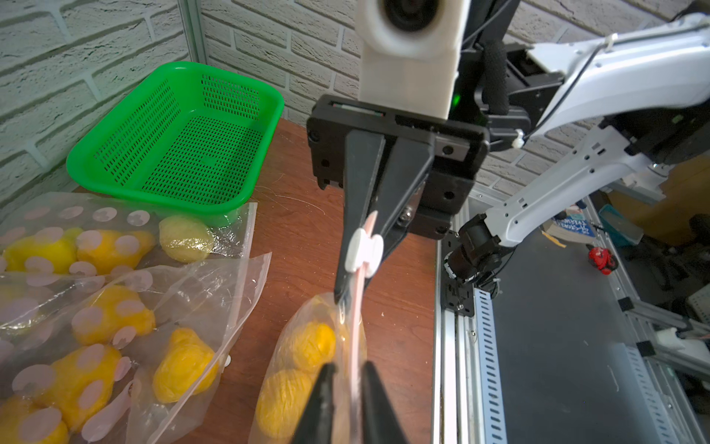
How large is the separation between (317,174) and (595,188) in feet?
1.269

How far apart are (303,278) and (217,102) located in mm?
476

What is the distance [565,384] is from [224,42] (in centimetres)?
103.3

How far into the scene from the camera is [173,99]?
560mm

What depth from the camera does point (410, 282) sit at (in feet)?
1.697

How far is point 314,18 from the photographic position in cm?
54.4

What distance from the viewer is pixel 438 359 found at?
0.449m

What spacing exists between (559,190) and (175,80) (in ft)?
2.484

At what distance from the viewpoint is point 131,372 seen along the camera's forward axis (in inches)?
12.15

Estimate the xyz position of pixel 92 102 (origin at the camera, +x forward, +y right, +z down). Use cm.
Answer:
(46.1, -47.8, -22.0)

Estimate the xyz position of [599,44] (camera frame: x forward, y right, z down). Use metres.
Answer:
(0.214, 0.215, -0.148)

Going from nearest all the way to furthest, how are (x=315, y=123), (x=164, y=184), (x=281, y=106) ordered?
(x=315, y=123), (x=164, y=184), (x=281, y=106)

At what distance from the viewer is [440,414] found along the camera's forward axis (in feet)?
1.318

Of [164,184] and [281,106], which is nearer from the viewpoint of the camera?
[164,184]

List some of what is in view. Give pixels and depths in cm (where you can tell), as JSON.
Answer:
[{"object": "pear", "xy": [311, 344]}, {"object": "white slider", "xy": [362, 252], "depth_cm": 10.0}, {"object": "zip-top bag", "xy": [304, 373]}]

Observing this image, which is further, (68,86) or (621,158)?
(68,86)

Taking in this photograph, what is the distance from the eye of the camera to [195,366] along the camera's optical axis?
29.8 cm

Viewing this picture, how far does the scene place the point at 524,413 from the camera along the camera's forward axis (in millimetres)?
432
